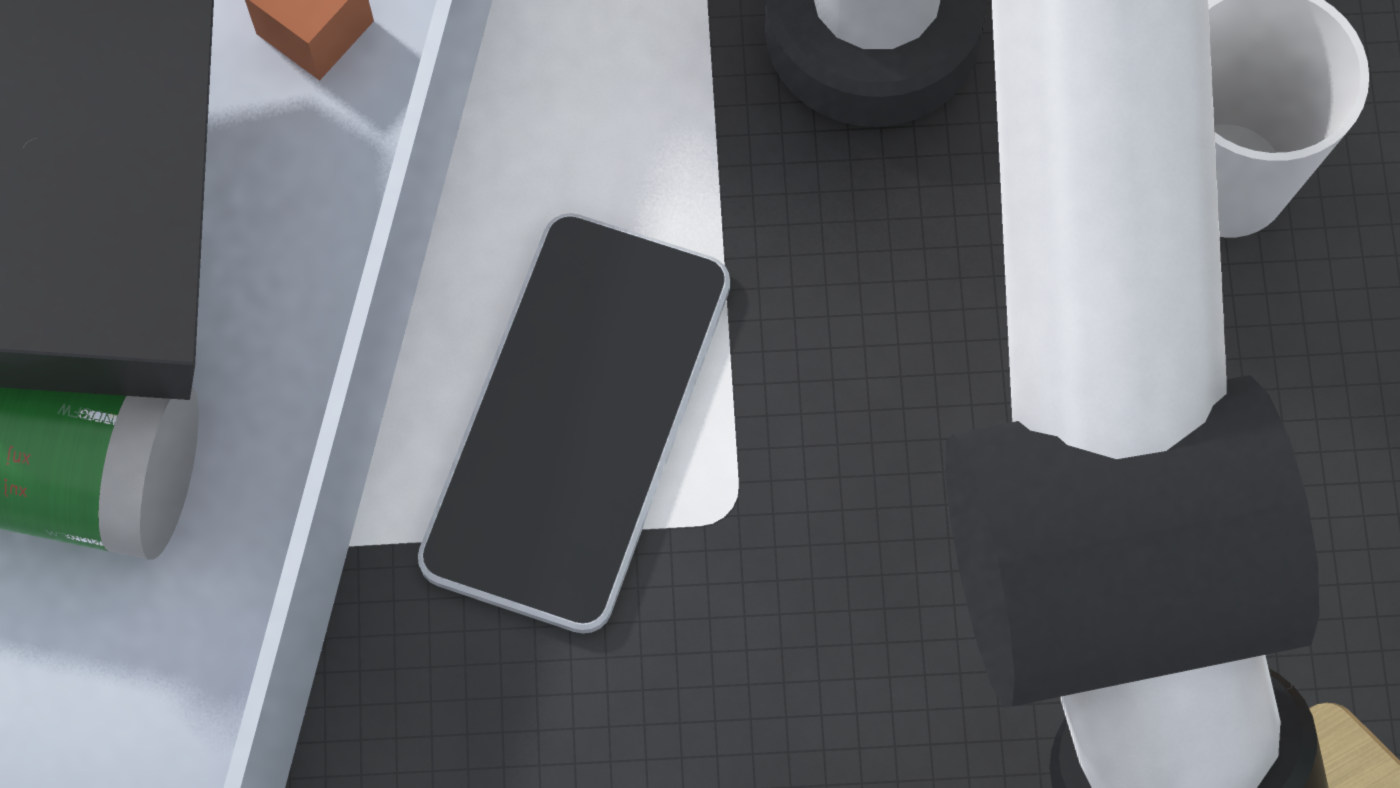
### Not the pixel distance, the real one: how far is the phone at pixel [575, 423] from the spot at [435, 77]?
~5.4 inches

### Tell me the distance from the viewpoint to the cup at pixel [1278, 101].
~42.6 inches

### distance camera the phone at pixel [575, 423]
~41.9 inches

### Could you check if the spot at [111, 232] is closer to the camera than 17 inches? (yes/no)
no

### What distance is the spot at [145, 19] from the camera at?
~40.9 inches

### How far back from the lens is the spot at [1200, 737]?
~26.2 inches

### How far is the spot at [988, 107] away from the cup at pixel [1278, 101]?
~4.4 inches

